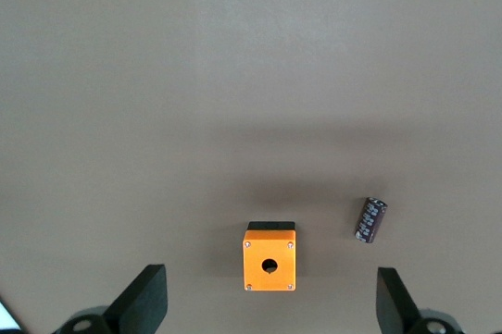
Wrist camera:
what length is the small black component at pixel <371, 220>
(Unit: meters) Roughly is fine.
0.07 meters end to end.
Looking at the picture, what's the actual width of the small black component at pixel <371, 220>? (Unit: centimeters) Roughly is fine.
It's about 3 centimeters across.
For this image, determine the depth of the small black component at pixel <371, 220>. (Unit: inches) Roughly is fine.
Somewhere near 21 inches.
